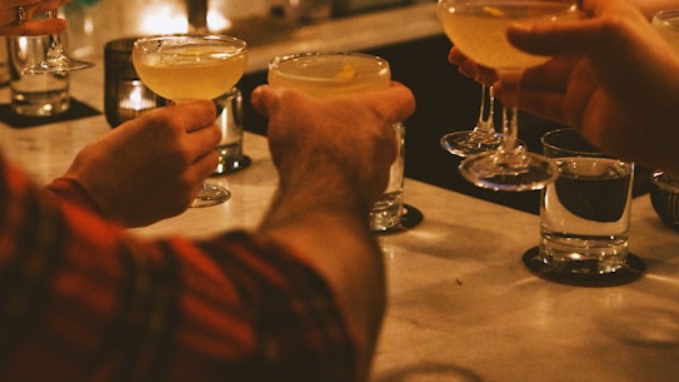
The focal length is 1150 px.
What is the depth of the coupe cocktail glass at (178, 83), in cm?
165.2
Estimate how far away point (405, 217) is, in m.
1.740
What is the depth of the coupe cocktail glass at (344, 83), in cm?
142.8
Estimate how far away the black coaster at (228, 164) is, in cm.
201.0
